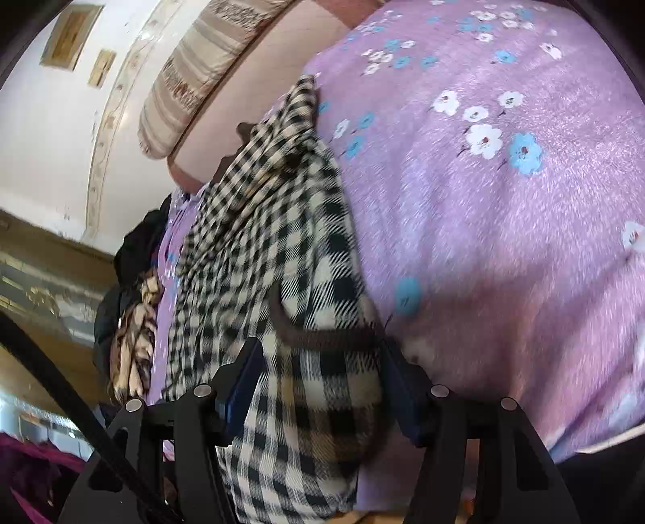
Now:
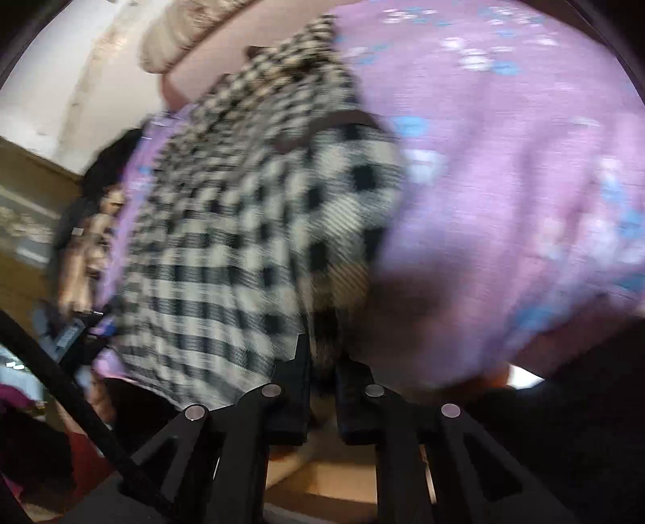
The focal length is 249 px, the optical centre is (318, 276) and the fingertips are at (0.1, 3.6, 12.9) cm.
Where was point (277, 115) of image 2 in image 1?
[273, 246]
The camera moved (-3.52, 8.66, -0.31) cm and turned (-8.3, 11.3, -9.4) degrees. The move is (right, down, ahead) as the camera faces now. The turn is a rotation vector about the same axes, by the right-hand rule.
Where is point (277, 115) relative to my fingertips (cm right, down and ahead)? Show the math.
In image 1: (273, 246)
Lens distortion: too large to triangulate
Depth: about 19.7 cm
Right of the camera: about -3.9 cm
Down from the camera: about -15.3 cm
From the fingertips = (right, down, depth) - fingertips = (-3.9, -15.3, 19.7) - (0.1, 3.6, 12.9) = (-4.0, -18.9, 6.8) cm
Between the fingers? no
